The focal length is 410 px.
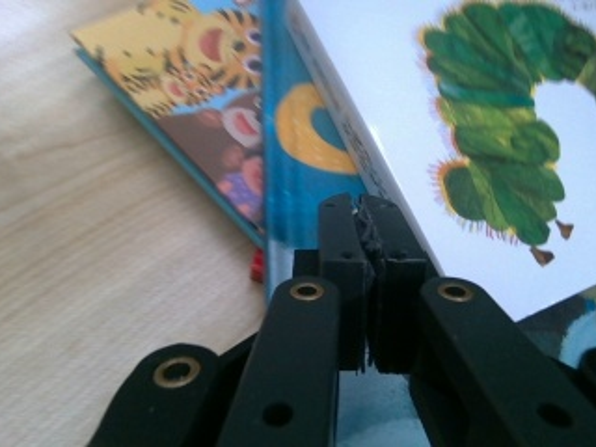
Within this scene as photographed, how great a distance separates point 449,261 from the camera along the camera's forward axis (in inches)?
3.93

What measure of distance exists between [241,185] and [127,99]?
5.1 centimetres

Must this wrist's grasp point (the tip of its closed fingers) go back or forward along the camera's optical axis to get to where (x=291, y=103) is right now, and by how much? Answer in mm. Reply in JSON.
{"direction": "forward", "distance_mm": 28}

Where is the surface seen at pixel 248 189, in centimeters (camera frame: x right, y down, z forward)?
(-1.6, -1.1, 13.0)

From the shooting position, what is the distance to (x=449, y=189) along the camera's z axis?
117mm

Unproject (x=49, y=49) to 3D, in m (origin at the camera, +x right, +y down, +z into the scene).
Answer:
(-0.100, -0.071, 0.167)

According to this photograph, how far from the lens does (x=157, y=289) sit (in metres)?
0.13

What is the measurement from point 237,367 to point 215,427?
0.037 ft

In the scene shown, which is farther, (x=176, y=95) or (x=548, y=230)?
(x=176, y=95)

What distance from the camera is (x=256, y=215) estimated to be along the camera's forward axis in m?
0.13

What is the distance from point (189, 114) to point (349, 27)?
0.208ft

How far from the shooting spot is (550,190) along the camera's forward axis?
0.12 meters

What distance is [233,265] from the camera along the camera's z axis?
0.460 feet

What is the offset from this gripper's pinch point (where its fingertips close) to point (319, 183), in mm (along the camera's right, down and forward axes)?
(-8, -15, 16)

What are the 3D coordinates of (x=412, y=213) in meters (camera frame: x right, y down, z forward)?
(0.029, -0.003, 0.100)

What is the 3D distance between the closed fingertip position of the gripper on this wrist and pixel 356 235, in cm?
2.5

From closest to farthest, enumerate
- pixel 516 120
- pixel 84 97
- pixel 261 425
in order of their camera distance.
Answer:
pixel 261 425
pixel 516 120
pixel 84 97

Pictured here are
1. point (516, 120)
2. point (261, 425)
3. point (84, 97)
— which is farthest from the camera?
point (84, 97)

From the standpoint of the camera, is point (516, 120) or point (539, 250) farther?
point (516, 120)

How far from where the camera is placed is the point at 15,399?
11.3 cm

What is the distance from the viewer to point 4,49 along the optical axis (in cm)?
16.3

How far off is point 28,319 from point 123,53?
0.09m

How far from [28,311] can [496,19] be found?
195 mm

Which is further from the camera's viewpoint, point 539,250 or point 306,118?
point 306,118

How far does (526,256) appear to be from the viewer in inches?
4.40

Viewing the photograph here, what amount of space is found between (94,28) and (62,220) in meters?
0.07

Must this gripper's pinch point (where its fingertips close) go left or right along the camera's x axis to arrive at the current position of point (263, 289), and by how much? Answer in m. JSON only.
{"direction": "left", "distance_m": 0.026}
